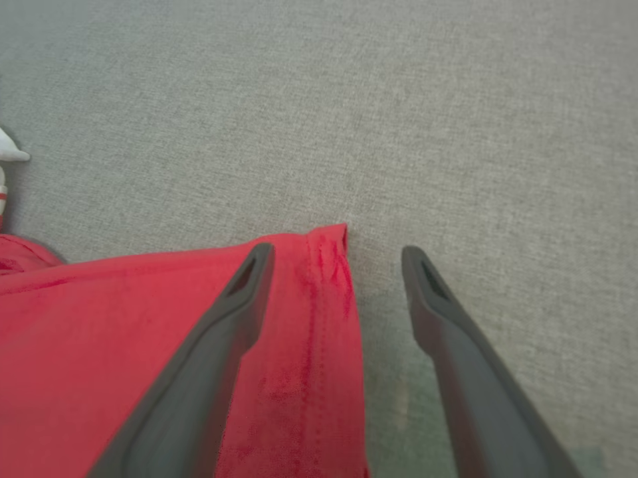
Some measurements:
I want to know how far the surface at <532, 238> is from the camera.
I'd estimate 12.5 centimetres.
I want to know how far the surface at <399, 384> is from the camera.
I'd estimate 11.7 centimetres.
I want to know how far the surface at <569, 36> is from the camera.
I'd estimate 16.2 centimetres.
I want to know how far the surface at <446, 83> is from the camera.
I'd estimate 16.0 centimetres.
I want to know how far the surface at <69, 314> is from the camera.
I'd estimate 13.6 centimetres.
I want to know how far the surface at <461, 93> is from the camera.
I'd estimate 15.6 centimetres.
